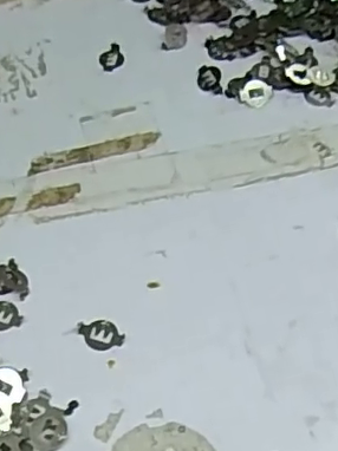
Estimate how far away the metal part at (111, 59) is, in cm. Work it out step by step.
Edges: (99, 64), (121, 51)
Real size ~ 1.7 cm
Size in the image = sqrt((121 - 99)**2 + (64 - 51)**2) = 26 px
Focal length ~ 670 px
Distance from the camera = focal length * real size / size in the image = 670 * 1.7 / 26 = 43.8 cm
